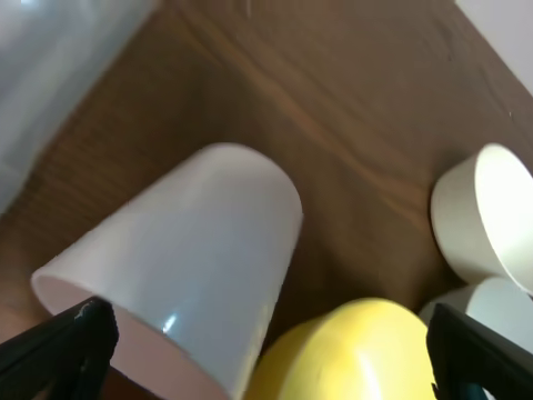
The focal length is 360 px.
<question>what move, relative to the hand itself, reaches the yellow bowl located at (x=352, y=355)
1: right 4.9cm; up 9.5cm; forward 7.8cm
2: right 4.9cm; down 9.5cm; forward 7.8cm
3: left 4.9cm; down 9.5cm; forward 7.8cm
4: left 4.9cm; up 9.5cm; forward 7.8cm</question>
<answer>2</answer>
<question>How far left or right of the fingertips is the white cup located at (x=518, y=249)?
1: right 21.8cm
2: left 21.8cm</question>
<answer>1</answer>
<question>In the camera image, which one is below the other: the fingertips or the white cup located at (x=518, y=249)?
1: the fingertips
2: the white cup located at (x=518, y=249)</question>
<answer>1</answer>
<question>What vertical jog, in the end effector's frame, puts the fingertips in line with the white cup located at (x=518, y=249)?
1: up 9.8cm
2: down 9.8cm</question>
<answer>2</answer>
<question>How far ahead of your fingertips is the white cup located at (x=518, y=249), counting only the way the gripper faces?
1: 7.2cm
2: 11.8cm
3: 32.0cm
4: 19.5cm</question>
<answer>4</answer>
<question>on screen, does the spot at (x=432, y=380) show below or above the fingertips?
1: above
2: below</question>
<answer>2</answer>
